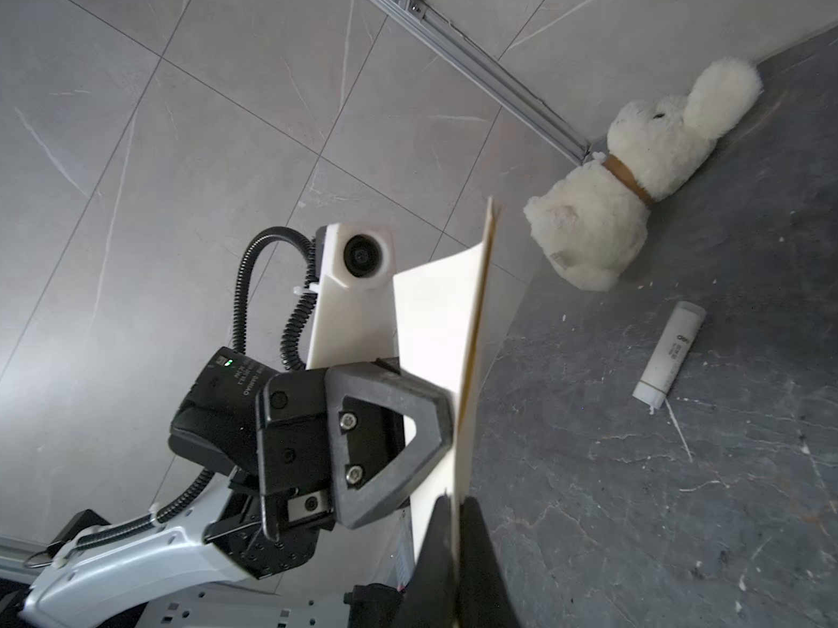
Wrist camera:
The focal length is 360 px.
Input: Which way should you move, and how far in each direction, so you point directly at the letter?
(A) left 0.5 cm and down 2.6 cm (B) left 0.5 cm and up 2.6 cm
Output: B
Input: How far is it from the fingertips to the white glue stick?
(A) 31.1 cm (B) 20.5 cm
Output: A
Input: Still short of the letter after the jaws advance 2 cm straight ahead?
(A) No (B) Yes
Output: B
